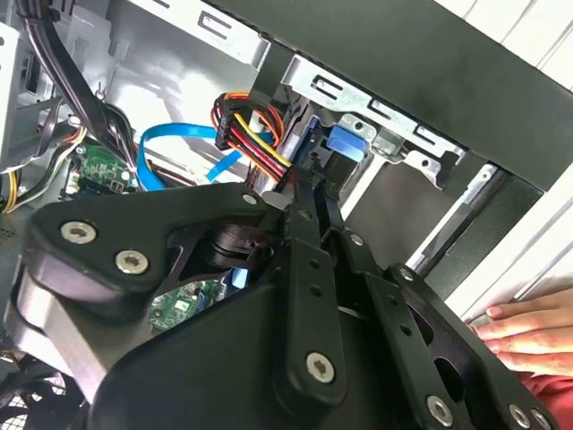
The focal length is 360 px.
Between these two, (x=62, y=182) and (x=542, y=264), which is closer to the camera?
(x=62, y=182)

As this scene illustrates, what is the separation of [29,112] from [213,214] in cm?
20.2

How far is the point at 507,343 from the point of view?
37.0cm

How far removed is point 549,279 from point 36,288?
470 mm

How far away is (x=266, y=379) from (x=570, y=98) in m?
0.151

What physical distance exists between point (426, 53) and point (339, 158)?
0.056 metres

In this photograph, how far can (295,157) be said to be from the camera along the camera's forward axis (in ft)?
0.572

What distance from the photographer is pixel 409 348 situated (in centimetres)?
7.7

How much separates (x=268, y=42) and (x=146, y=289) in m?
0.102

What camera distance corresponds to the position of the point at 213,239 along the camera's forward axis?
10.7cm

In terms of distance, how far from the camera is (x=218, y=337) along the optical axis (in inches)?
2.65

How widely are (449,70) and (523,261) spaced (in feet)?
1.087

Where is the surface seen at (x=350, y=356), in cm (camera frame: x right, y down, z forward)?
(1.4, 3.1, 7.7)

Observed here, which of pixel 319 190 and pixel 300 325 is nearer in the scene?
pixel 300 325

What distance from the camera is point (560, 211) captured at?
34.9 cm

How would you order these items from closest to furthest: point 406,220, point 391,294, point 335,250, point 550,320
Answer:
1. point 391,294
2. point 335,250
3. point 406,220
4. point 550,320

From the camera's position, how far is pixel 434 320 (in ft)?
0.338

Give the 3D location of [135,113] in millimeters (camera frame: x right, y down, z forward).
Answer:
(-130, -88, 309)

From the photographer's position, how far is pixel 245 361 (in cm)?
6.5

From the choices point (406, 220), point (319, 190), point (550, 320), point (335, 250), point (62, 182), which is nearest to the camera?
point (335, 250)

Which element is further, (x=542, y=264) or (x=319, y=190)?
(x=542, y=264)

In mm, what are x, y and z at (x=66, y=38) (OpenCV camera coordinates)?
(-141, -113, 228)

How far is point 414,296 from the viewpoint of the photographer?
109mm
